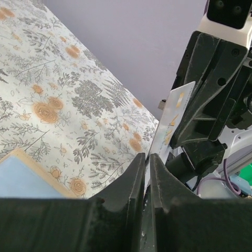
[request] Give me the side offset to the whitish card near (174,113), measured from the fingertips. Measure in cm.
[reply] right by 1.8 cm
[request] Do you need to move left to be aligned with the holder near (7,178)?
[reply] yes
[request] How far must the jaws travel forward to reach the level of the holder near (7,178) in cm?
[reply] 3.7 cm
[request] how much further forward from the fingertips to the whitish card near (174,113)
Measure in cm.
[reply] 3.1 cm
